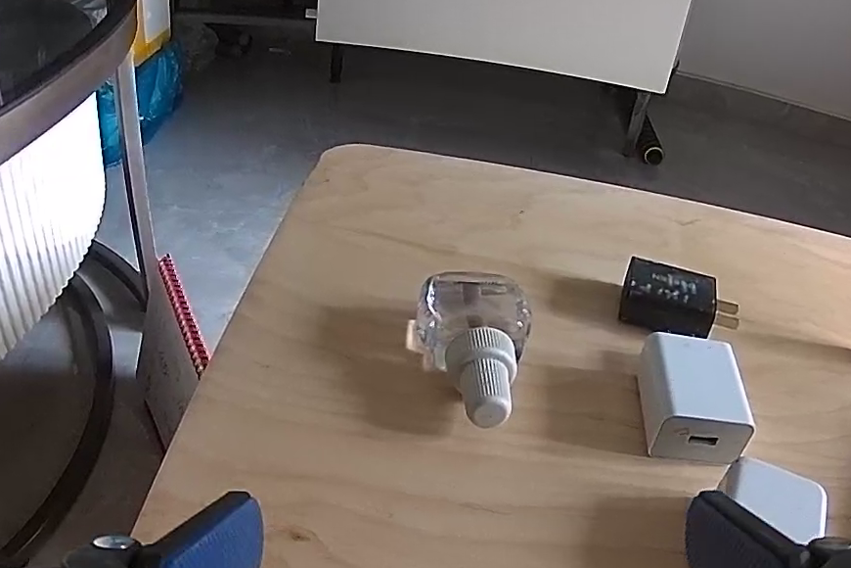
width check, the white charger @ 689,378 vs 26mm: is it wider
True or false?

true

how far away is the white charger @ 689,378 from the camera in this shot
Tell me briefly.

287mm or so.

